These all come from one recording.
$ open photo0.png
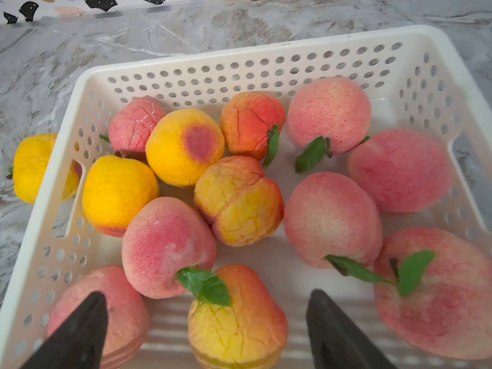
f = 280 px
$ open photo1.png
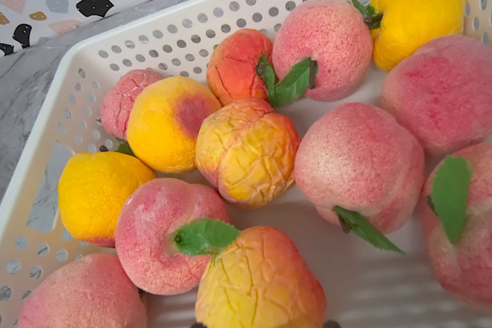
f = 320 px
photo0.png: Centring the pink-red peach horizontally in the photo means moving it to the left.
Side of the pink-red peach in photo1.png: left.
